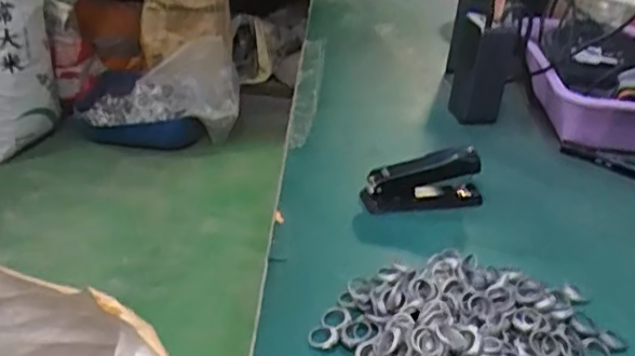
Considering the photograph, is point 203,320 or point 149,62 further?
point 149,62

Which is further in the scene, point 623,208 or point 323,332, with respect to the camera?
point 623,208

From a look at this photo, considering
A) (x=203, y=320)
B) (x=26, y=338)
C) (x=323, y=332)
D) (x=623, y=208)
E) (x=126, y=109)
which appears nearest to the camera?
(x=323, y=332)

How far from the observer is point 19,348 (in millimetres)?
625

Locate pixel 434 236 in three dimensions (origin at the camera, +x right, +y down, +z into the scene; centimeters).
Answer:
(11.6, 5.8, 65.5)

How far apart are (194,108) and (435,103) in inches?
51.82

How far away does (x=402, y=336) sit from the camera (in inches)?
18.59

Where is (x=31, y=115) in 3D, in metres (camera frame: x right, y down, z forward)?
(-1.000, -0.217, 2.325)

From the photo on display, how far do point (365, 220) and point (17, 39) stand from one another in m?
1.798

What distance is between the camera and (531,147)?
0.785 metres

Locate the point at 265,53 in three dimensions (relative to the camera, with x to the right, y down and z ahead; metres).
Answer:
(-0.200, -0.477, 2.541)

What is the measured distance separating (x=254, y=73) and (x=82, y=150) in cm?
73.8

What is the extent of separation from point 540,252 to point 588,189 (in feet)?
0.486

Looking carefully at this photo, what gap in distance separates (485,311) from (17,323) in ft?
1.367

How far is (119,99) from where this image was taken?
7.693ft

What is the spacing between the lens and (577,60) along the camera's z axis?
89.9 centimetres

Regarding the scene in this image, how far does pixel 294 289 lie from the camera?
0.562 m

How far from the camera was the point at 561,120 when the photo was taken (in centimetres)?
81.5

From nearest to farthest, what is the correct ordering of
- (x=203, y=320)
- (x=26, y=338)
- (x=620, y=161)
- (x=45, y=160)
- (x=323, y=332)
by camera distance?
(x=323, y=332) < (x=26, y=338) < (x=620, y=161) < (x=203, y=320) < (x=45, y=160)

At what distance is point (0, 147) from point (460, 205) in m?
1.969

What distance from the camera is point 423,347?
45.3 centimetres

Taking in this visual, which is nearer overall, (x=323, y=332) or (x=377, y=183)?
(x=323, y=332)

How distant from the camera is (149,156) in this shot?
2072mm
